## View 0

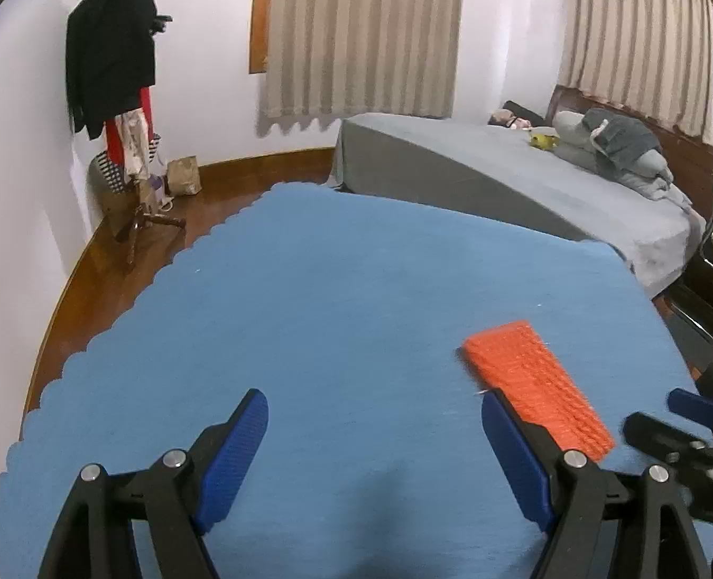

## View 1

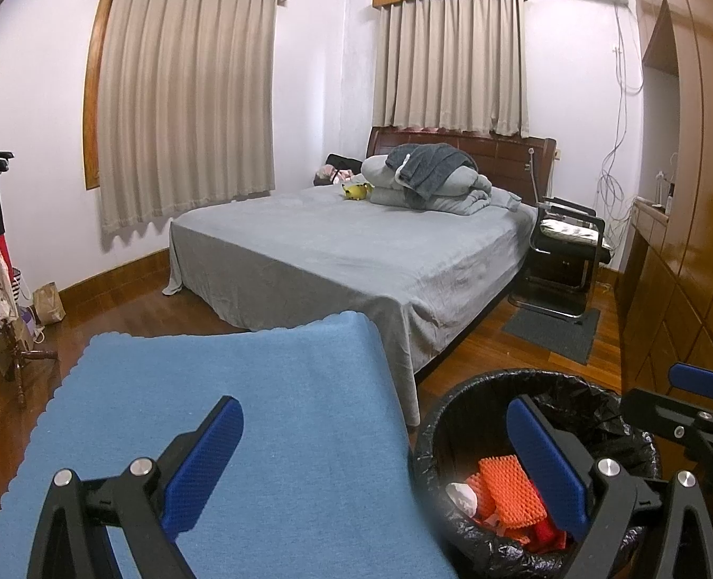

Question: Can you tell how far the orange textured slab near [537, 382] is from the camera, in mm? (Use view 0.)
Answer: 195 mm

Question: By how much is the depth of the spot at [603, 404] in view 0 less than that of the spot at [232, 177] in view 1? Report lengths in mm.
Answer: 2353 mm

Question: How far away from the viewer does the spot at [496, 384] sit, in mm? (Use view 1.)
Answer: 440 mm

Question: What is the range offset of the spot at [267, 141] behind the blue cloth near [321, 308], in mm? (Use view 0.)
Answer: 1877 mm

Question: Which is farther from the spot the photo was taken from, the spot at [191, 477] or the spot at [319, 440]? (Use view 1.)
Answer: The spot at [319, 440]

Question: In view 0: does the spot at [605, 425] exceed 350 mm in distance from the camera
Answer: No

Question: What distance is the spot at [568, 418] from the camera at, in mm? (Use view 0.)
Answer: 170 mm

